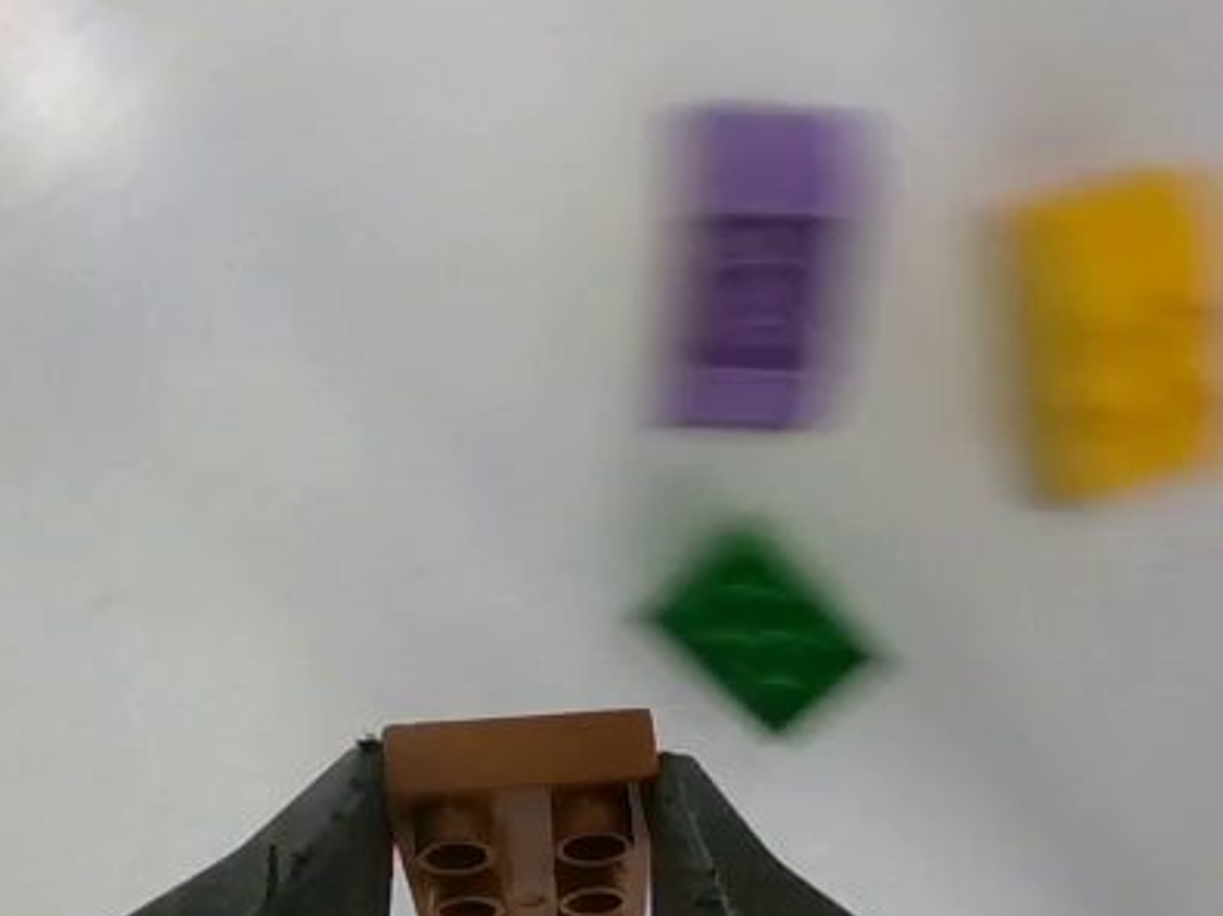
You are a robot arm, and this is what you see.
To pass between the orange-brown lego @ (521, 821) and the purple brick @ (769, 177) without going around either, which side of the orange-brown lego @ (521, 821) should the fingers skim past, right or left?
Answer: right
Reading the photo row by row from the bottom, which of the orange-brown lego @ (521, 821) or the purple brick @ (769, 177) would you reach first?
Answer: the orange-brown lego
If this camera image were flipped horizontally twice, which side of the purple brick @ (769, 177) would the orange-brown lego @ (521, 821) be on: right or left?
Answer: left
